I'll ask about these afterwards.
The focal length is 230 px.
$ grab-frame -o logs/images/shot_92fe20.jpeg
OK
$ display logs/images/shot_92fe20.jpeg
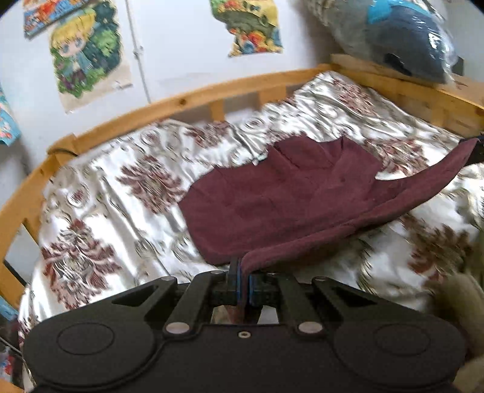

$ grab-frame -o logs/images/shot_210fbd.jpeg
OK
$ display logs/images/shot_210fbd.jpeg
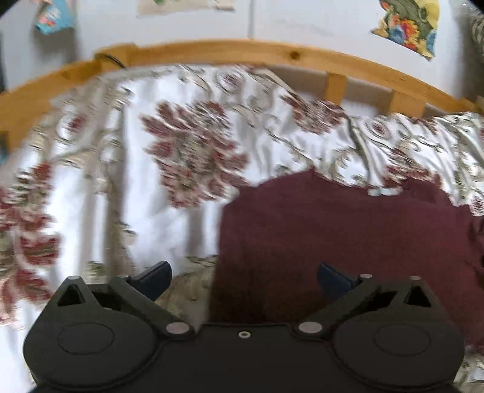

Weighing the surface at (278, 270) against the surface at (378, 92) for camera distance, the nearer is the surface at (278, 270).
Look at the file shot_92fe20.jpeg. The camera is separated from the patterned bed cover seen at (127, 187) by 42.3 cm.
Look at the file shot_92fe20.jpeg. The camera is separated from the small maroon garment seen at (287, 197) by 41.9 cm.
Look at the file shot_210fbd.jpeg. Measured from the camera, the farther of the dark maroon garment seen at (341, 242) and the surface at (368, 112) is the surface at (368, 112).
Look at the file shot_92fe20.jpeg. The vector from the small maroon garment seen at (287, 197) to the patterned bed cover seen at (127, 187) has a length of 32.4 cm.
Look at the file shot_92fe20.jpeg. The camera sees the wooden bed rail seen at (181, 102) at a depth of 63.2 cm.
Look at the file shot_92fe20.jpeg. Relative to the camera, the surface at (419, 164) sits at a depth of 40.7 cm.
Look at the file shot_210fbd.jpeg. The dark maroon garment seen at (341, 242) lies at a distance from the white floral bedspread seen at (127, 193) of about 22.9 cm.
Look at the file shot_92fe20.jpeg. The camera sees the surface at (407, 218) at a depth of 32.3 cm.
